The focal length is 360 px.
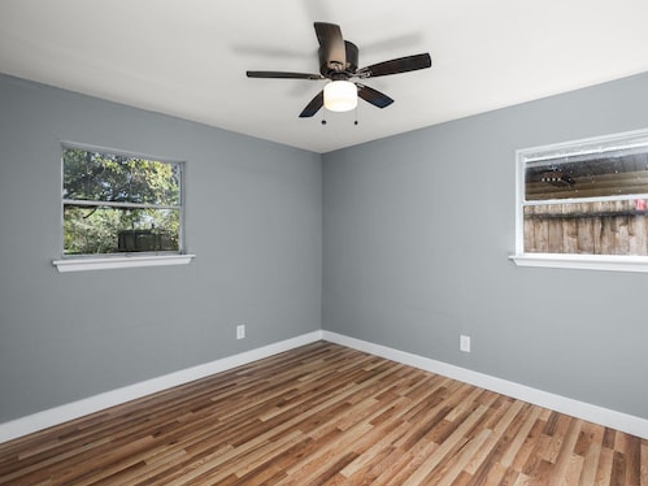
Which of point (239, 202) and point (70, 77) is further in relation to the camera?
point (239, 202)

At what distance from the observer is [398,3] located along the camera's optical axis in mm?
1733

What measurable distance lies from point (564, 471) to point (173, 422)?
2659 mm

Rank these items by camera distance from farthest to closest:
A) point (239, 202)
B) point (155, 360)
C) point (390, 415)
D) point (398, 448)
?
point (239, 202) > point (155, 360) > point (390, 415) > point (398, 448)

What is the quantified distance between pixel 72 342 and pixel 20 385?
1.24ft

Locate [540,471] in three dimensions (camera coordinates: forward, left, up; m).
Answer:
(2.03, -1.30, -1.36)

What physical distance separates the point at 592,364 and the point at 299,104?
121 inches

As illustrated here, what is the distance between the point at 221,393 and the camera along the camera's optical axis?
3.25 metres

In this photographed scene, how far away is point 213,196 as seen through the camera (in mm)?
3711

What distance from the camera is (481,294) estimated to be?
125 inches

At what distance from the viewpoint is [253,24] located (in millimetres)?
1949

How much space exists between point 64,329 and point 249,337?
5.45ft

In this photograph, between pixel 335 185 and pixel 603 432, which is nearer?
pixel 603 432

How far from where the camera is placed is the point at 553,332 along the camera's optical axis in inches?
107

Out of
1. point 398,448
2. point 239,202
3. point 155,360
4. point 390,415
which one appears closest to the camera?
point 398,448

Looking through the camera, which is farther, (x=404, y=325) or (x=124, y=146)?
(x=404, y=325)

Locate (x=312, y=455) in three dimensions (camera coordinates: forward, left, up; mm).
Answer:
(2303, 64, -1359)

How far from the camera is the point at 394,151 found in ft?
12.7

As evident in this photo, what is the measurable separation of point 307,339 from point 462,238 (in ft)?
7.74

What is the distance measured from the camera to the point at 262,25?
1.95 metres

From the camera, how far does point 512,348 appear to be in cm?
296

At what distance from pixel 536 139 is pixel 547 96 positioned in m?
0.34

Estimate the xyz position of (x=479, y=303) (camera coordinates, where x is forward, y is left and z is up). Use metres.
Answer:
(3.18, -1.44, -0.56)
